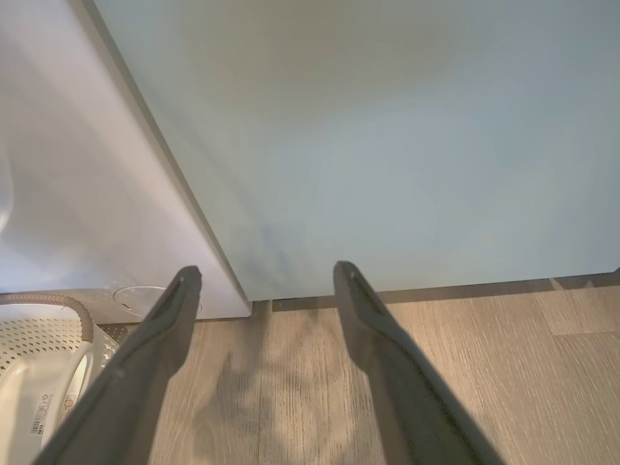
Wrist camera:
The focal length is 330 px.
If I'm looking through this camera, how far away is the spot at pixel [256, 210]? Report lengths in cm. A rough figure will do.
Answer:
24
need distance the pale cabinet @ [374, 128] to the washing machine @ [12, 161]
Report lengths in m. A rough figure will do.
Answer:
0.24
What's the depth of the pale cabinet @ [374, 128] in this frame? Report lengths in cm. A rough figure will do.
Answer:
20
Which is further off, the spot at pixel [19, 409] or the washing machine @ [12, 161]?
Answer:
spot at pixel [19, 409]
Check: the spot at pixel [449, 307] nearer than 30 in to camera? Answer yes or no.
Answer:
Yes.
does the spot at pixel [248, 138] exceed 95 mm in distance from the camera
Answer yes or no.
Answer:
Yes.
